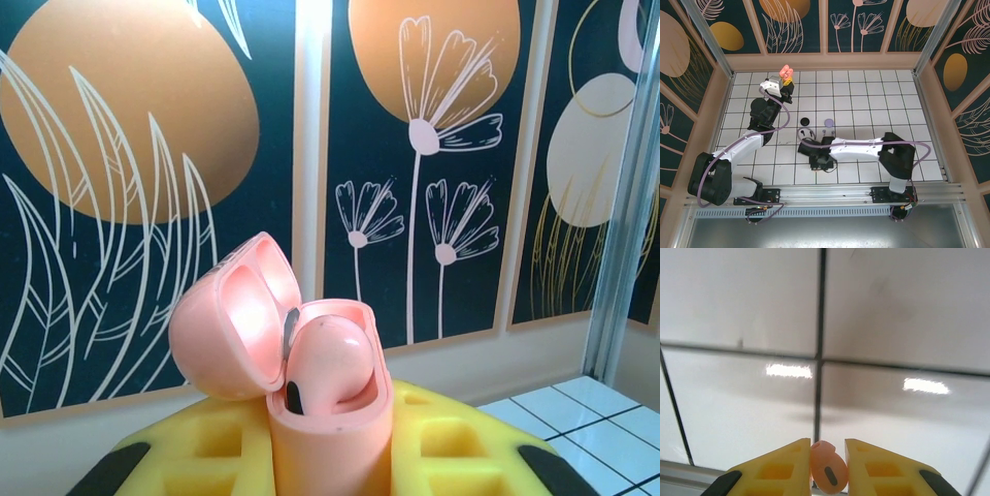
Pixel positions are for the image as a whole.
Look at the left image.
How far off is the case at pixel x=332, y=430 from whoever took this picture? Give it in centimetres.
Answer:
Estimated at 6 cm.
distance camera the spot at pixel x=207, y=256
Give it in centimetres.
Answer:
About 46 cm.
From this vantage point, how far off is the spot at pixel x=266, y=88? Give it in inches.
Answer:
Somewhere near 18 in.
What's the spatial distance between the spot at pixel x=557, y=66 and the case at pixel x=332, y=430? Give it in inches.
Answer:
Roughly 28 in in a straight line.
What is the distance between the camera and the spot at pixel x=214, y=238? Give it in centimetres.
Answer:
46 cm.
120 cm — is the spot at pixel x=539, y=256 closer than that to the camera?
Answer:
yes
